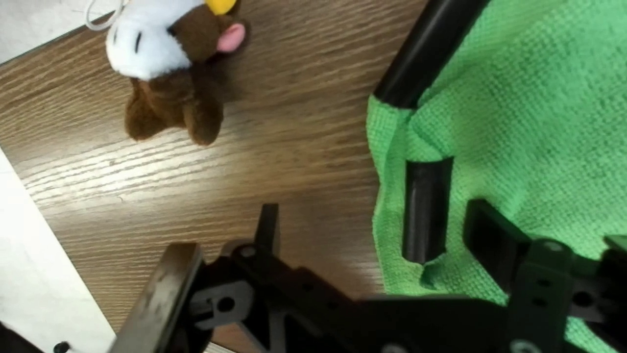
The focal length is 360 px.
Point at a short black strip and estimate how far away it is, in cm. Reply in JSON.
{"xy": [426, 210], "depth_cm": 15.4}
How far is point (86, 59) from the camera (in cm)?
18.9
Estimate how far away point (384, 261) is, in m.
0.178
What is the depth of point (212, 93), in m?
0.152
